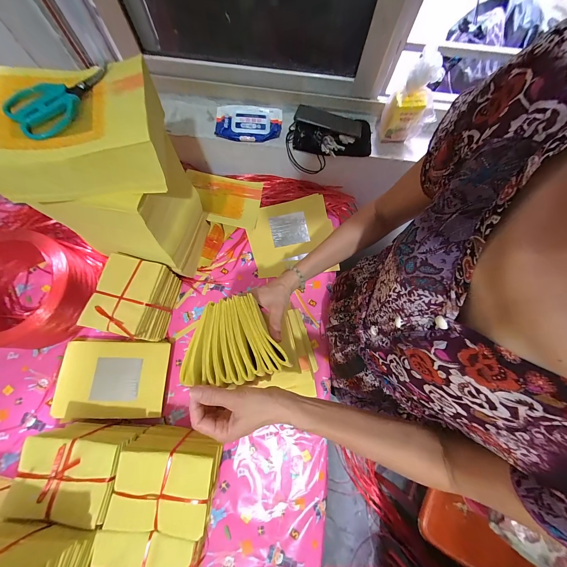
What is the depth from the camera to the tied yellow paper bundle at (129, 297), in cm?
57.2
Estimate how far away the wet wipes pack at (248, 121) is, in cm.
63.0
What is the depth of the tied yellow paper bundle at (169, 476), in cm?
47.7
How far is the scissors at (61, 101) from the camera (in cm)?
34.9
